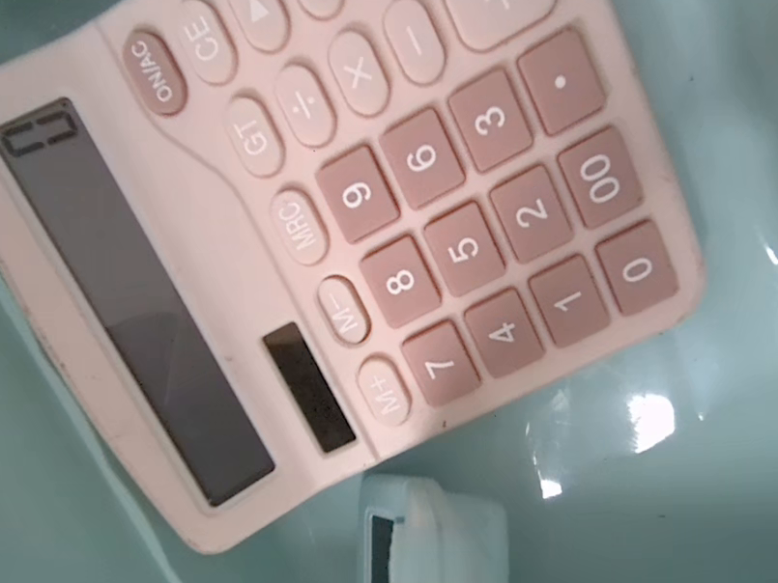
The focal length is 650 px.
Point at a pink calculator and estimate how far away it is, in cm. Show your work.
Location: (322, 178)
Endpoints: (29, 320), (619, 25)
Size in pixels = √((619 − 29)² + (320 − 25)²) = 660 px
Real size ≈ 14.3 cm
Depth = focal length × real size / size in pixels = 650 × 14.3 / 660 = 14.1 cm
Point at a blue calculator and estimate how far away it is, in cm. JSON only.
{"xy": [445, 579], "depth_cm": 7.8}
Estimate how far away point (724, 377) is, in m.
0.17
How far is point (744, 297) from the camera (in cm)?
16.3
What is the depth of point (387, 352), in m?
0.15
